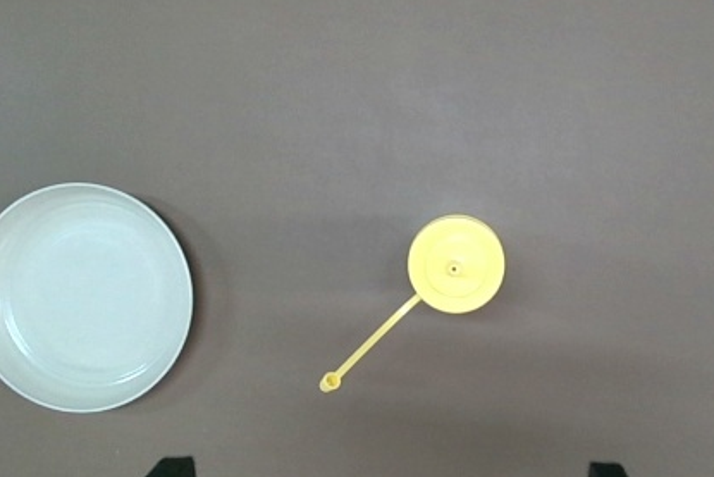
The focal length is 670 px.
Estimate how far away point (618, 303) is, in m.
0.583
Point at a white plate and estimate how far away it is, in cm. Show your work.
Location: (80, 283)
Endpoints: (43, 405), (115, 189)
Span in the image = √((115 − 43)² + (405 − 189)²) = 228 px
Physical span ≈ 19.8 cm
Depth = focal length × physical span ÷ span in the image = 670 × 19.8 ÷ 228 = 58.2 cm
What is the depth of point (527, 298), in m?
0.584
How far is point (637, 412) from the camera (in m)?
0.584
